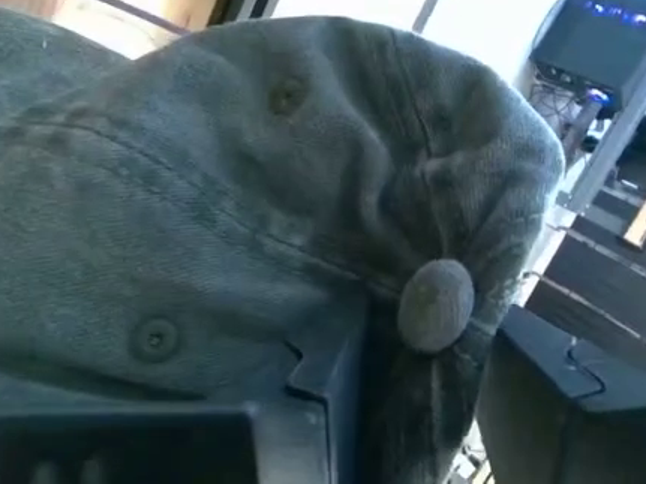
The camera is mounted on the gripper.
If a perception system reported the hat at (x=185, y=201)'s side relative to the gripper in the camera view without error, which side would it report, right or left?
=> Left.
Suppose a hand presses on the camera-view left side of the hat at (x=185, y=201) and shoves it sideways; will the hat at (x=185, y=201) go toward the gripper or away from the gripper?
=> Toward the gripper.
